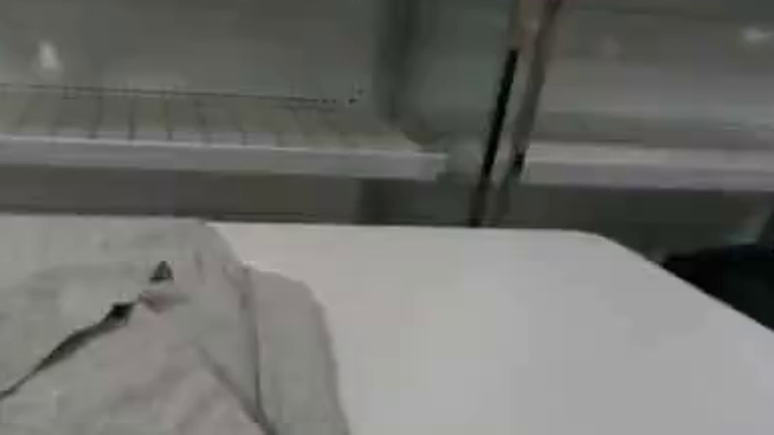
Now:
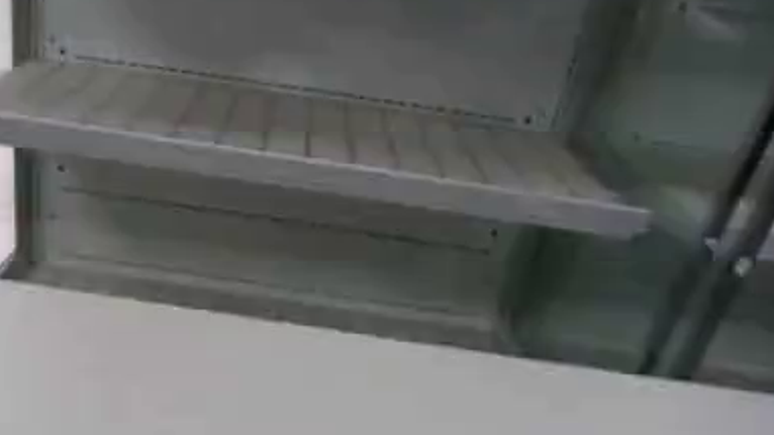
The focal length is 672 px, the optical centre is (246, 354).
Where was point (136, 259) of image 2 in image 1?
hidden
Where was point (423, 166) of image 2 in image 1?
[266, 141]
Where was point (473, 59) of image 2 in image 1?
[299, 54]
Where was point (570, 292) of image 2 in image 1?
hidden
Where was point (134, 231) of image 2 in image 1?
hidden
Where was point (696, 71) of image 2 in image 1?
[461, 45]
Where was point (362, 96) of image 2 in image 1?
[211, 93]
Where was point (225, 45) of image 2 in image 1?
[84, 60]
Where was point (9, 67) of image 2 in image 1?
out of view
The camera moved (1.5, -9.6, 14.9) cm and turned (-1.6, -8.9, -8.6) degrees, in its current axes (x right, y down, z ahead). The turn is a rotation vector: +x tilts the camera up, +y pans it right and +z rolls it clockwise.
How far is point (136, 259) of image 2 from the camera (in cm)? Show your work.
In image 1: hidden, so can't triangulate
Depth by eye ≈ 129.3 cm
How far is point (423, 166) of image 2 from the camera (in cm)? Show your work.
In image 1: (266, 141)
Lens distortion: small
Corrected for the turn = (266, 141) rotated by (1.6, 8.9, 8.6) degrees = (406, 129)
Parallax in y = 129 - 166 = -37 px
Pixels from centre = 129 - 354 = -225 px
Depth = (focal length * move down - pixels from centre * move ahead) / parallax = (672 * (-9.6) - (-225) * 14.9) / (-37) = (-6451.2 - (-3352.5)) / (-37) = -3098.7 / (-37) = 83.7 cm
